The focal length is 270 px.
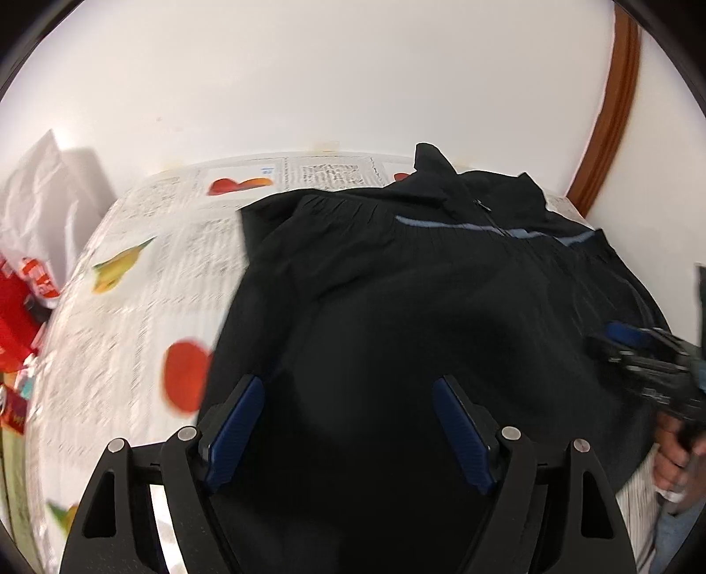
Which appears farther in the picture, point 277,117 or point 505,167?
point 505,167

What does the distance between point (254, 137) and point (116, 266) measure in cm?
25.3

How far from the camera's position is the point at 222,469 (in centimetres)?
6.4

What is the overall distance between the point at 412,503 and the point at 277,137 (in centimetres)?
41.9

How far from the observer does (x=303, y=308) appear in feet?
0.536

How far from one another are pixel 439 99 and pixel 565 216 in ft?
1.014

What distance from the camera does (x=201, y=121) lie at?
0.883 feet

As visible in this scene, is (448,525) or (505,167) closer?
(448,525)

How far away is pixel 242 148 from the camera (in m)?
0.320

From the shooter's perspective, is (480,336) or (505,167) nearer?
(480,336)

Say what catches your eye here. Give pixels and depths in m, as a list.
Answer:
- white wall (309, 76): 0.258 m
- newspaper-covered tabletop (133, 273): 0.181 m
- blurred black jacket (420, 318): 0.166 m

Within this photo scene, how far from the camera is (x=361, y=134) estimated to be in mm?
342

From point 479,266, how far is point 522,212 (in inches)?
5.94

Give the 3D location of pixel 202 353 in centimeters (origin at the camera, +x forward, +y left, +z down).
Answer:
(15.2, 9.1, 2.9)

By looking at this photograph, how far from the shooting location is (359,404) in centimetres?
13.6

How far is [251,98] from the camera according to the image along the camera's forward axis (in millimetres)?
266

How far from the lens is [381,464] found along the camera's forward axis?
11.8 cm

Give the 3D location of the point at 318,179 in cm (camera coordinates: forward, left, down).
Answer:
(30.0, 3.5, -15.2)
